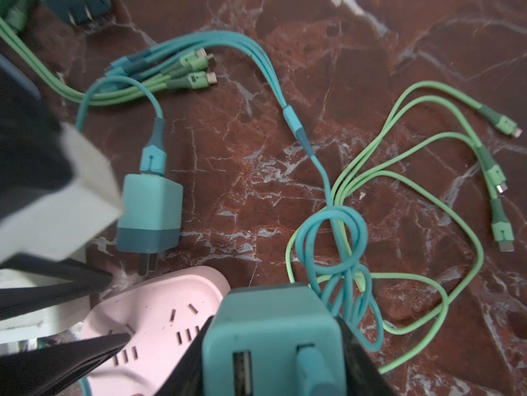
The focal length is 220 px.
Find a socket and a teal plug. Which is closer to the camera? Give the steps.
Socket: pixel (156, 318), depth ≈ 14.7 cm
Teal plug: pixel (269, 336), depth ≈ 6.3 cm
Compare the depths: 6.3 < 14.7
Closer: teal plug
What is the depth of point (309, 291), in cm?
8.7
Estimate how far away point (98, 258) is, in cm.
17.7
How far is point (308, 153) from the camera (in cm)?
18.3
